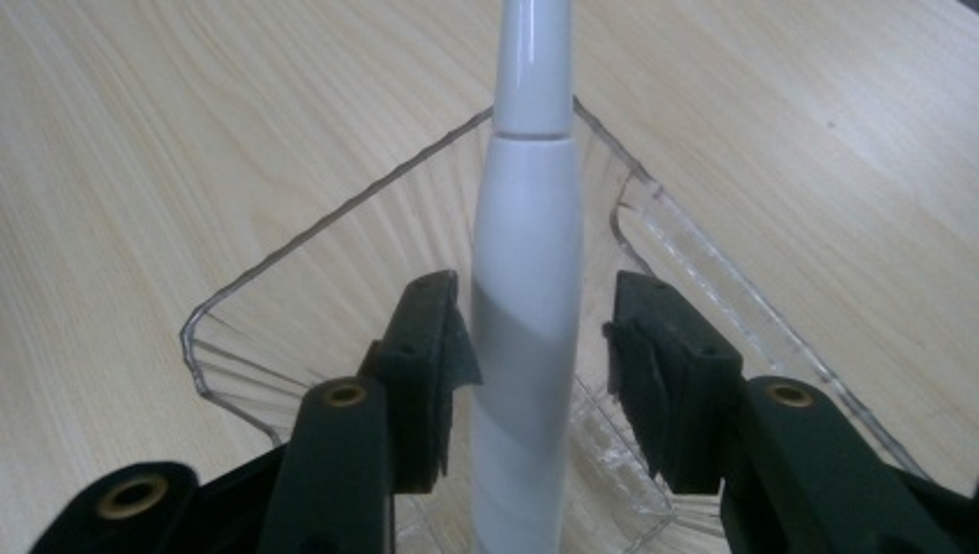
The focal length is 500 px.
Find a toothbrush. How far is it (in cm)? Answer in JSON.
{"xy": [527, 211], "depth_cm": 8.0}
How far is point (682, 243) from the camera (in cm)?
21.5
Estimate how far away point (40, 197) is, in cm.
22.9
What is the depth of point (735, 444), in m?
0.07
